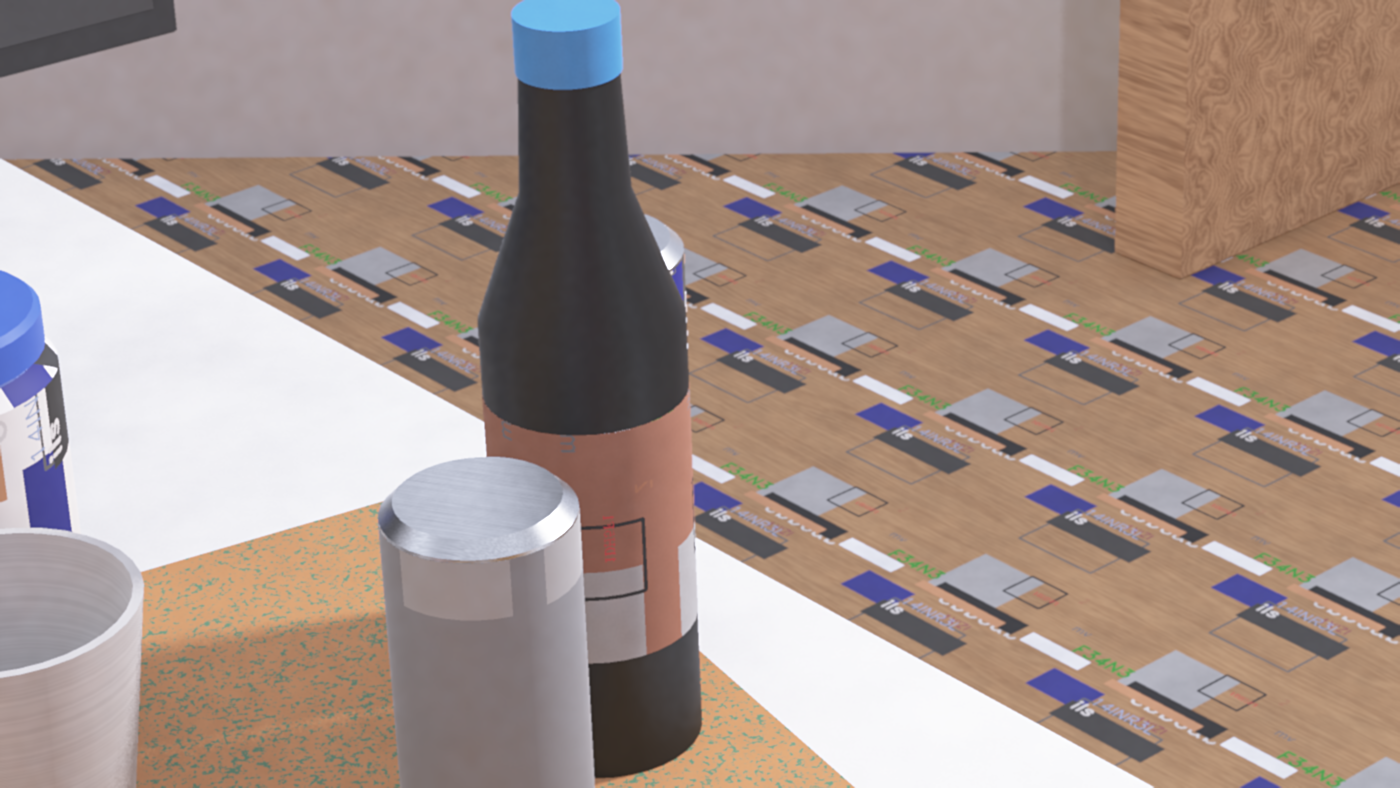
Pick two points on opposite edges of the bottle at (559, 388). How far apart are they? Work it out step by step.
Real size ≈ 5.9 cm
Edges: (482, 392), (688, 384)
Size in the image = √((688 − 482)² + (392 − 384)²) = 206 px
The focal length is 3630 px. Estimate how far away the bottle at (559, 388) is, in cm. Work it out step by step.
Depth = focal length × real size ÷ size in the image = 3630 × 5.9 ÷ 206 = 104.0 cm
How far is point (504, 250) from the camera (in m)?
1.023
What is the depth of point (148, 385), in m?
1.318
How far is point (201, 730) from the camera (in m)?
1.106
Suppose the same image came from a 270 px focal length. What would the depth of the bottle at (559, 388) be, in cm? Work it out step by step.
Depth = focal length × real size ÷ size in the image = 270 × 5.9 ÷ 206 = 7.7 cm
